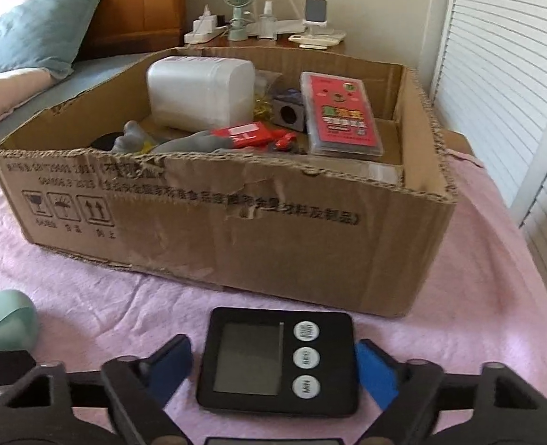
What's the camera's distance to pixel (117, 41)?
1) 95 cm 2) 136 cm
1
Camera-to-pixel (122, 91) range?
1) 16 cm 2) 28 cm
2
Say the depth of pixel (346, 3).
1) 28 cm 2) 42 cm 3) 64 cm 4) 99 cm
4
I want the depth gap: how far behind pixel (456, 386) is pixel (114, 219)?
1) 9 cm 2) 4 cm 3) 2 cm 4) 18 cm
1
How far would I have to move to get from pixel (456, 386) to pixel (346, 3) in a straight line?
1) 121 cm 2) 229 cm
1
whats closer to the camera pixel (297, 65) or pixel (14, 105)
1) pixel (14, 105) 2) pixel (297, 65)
2
